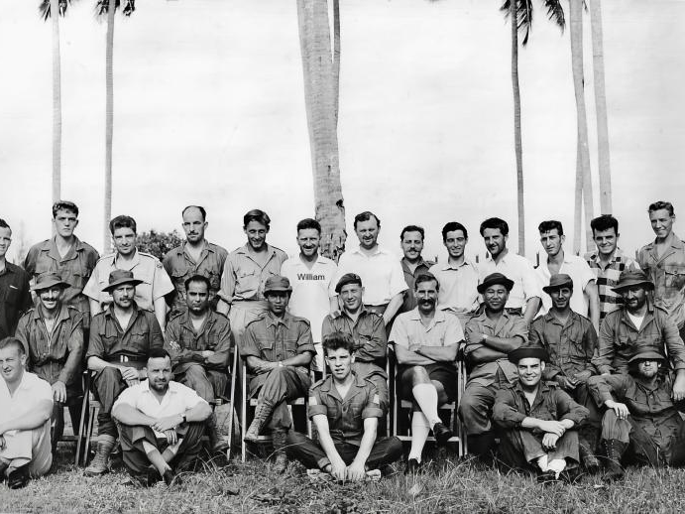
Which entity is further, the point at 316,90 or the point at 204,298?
the point at 316,90

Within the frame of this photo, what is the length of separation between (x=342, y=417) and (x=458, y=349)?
111 cm

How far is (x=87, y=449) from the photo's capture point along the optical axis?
18.9 ft

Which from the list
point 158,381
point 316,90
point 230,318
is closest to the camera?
point 158,381

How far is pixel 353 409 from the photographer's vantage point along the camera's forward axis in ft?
17.9

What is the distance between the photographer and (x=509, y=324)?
5918mm

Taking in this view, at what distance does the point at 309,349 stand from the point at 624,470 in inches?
98.7

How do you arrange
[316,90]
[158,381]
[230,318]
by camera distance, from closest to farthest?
[158,381] < [230,318] < [316,90]

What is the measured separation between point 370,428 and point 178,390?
144 centimetres

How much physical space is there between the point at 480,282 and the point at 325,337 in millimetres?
1538

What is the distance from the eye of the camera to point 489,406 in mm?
5577

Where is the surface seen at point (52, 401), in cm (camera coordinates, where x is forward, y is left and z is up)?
(555, 220, -109)

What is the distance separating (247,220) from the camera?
648cm

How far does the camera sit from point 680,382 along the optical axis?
5.60 metres

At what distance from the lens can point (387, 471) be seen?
535 centimetres

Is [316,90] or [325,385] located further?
[316,90]

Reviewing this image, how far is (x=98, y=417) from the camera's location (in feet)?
18.3

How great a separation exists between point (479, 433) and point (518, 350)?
2.23ft

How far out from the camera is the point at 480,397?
18.2 ft

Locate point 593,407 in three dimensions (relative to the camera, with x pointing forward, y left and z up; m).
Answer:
(5.60, -1.89, -1.13)

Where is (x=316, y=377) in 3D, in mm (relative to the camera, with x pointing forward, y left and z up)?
(6337, 222, -1035)

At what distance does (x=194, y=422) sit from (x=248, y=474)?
55 centimetres

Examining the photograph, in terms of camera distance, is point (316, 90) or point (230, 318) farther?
point (316, 90)
